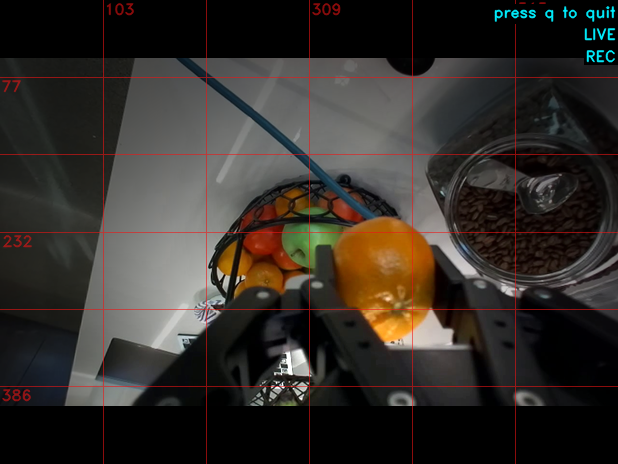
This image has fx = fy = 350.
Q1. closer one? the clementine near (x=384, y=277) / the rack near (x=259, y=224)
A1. The clementine.

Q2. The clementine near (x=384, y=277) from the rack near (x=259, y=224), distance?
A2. Around 11.2 inches.

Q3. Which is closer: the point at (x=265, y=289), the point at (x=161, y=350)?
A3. The point at (x=265, y=289).

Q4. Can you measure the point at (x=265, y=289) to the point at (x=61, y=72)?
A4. Around 67.4 inches.

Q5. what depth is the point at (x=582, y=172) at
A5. Around 12.6 inches.

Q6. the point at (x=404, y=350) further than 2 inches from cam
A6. Yes.

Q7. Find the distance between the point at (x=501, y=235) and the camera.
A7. Around 14.7 inches.

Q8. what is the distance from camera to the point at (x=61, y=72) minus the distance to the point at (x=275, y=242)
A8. Around 35.4 inches.

